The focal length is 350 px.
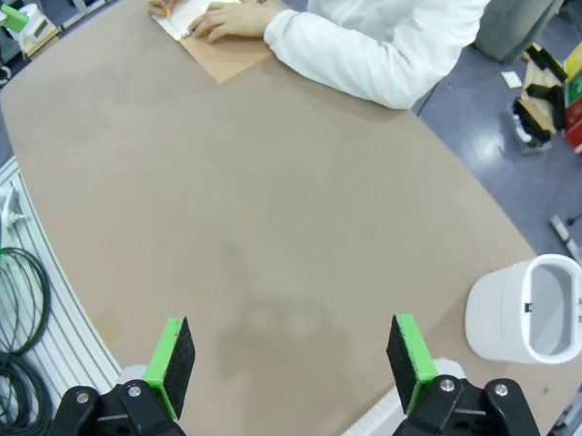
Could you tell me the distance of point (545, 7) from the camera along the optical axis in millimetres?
1212

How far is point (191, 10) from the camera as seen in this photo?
0.60 meters

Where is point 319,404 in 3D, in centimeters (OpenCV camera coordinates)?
(3.6, 24.2, 41.1)

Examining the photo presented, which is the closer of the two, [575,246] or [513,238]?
[513,238]

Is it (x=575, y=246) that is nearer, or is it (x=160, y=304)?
(x=160, y=304)

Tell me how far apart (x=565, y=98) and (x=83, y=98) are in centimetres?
256.9

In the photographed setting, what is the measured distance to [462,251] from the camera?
19.02 inches

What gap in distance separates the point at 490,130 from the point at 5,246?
6.800 ft

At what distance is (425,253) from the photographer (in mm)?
479

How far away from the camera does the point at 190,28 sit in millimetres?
565

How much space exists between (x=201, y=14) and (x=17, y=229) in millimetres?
583

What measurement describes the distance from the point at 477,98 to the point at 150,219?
1877mm

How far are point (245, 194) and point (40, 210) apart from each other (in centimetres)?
34.4

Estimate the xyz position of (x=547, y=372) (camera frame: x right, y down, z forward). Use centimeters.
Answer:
(42.4, 25.4, 42.8)

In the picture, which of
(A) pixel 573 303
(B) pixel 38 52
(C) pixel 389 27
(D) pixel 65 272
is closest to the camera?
(A) pixel 573 303

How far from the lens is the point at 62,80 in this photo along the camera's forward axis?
1.792 feet

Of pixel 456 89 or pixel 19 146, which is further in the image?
pixel 456 89

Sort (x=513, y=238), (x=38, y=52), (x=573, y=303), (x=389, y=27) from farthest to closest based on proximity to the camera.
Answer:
(x=38, y=52)
(x=389, y=27)
(x=513, y=238)
(x=573, y=303)

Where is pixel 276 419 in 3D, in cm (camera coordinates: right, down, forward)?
(-2.0, 26.0, 40.3)

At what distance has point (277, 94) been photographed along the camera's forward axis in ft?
1.79

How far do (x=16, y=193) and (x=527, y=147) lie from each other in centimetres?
212.7

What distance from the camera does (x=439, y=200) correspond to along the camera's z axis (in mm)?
505

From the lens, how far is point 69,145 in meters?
0.50
